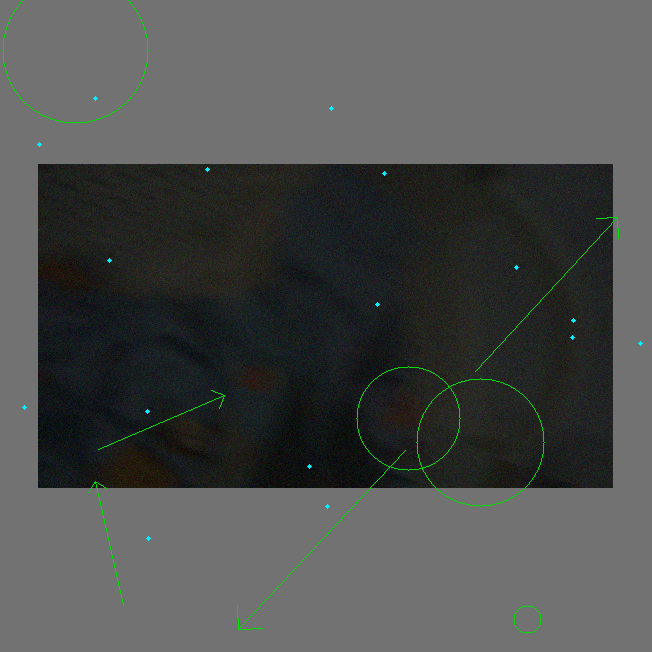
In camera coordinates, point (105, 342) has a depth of 12.0cm.
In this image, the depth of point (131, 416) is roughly 11.1cm.
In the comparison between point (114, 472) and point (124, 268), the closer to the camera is point (114, 472).
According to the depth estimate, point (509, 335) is 29.8cm from the camera.
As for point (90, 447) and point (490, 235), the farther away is point (490, 235).
